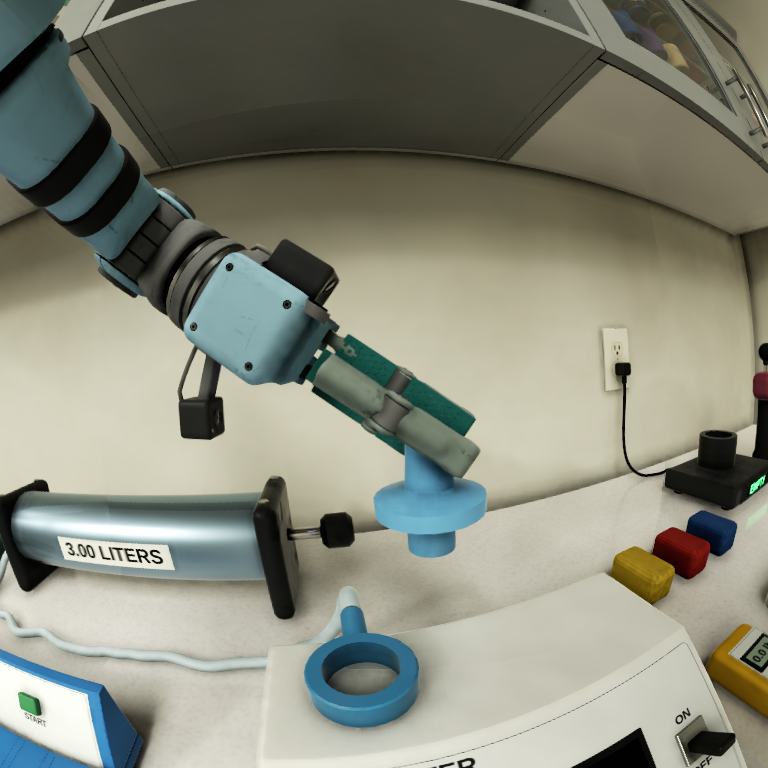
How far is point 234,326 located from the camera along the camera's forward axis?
0.160 metres

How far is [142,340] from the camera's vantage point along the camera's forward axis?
48.1 centimetres

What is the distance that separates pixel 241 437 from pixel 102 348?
11.24 inches

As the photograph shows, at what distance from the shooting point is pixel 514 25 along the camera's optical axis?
0.773 feet

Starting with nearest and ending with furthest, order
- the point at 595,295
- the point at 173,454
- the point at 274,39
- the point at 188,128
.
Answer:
the point at 274,39 → the point at 188,128 → the point at 173,454 → the point at 595,295

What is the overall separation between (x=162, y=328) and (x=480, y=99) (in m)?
0.577

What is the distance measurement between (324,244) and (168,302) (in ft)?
1.272

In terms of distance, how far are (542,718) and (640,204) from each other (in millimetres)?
944

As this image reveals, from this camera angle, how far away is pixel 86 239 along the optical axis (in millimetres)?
135

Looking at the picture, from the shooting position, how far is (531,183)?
22.77 inches

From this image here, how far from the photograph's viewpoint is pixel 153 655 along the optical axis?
0.221 metres

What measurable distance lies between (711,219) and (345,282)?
1.041 metres

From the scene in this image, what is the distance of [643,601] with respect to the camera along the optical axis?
15.0 centimetres

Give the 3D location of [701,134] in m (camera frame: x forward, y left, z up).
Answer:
(0.336, -0.534, 0.420)

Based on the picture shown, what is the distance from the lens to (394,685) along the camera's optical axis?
116mm

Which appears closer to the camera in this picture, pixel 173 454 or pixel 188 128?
pixel 188 128

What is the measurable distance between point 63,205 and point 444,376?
0.523 m

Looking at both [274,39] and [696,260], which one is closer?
[274,39]

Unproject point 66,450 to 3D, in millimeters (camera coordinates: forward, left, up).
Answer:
(459, 558, -117)

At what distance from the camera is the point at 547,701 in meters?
0.104

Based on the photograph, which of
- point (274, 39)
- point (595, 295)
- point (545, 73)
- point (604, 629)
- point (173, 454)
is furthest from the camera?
point (595, 295)

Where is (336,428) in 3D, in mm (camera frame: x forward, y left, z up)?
(539, 71, -67)

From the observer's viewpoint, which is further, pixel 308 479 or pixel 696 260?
pixel 696 260
